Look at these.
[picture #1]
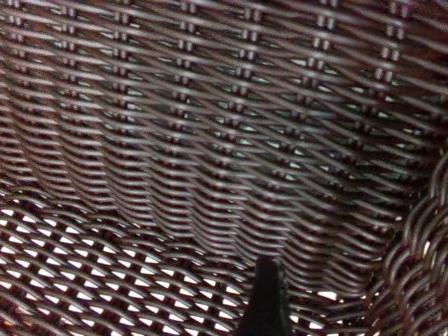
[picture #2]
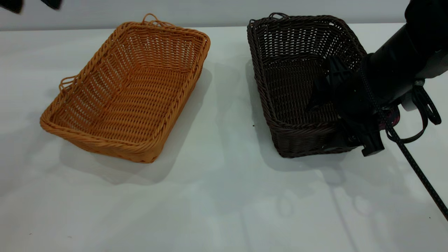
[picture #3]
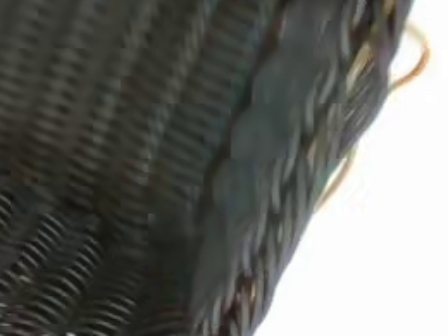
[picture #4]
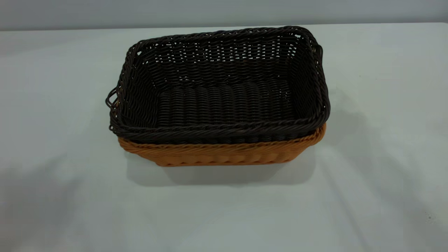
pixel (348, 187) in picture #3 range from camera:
458 millimeters
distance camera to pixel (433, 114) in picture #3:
450 millimeters
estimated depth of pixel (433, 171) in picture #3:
455 millimeters
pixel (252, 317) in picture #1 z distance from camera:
94 millimeters
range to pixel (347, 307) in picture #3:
469 millimeters
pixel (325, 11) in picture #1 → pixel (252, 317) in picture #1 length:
103 millimeters
